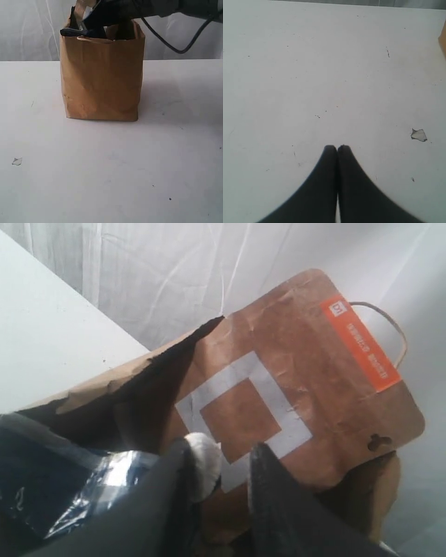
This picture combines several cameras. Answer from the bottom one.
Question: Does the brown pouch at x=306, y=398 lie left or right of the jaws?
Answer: Right

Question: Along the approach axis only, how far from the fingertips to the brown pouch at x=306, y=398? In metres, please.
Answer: Around 0.091 m

